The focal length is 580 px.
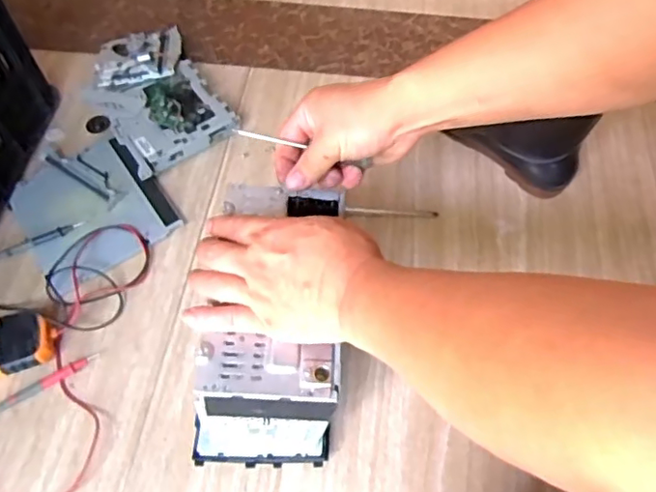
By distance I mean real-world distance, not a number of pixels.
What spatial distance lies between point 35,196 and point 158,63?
9.55 inches

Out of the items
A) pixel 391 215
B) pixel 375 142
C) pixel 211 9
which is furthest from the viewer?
pixel 211 9

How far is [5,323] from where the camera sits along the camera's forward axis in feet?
2.122

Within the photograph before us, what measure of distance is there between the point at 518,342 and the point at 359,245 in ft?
0.634

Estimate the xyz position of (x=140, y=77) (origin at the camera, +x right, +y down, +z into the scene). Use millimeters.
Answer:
(-253, -229, 802)

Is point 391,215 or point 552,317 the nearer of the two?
point 552,317

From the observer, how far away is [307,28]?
0.898 meters

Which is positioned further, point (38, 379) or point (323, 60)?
point (323, 60)

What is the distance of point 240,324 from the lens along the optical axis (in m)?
0.422

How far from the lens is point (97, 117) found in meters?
0.760

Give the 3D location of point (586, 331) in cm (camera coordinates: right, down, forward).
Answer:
(8.5, 2.8, 18.7)

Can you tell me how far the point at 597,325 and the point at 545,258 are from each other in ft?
1.674

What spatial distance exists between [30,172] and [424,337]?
2.175ft

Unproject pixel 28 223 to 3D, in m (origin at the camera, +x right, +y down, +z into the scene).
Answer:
(-0.363, -0.028, 0.735)

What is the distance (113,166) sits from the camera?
0.744 m

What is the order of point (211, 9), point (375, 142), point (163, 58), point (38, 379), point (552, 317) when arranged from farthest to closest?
point (211, 9)
point (163, 58)
point (38, 379)
point (375, 142)
point (552, 317)

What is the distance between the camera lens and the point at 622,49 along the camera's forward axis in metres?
0.340

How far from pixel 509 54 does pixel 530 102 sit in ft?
0.125

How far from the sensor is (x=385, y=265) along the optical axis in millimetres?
358

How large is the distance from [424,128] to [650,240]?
398mm

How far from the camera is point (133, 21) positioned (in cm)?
91.2

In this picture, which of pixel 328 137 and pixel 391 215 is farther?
pixel 391 215

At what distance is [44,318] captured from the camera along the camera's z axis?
2.117 ft
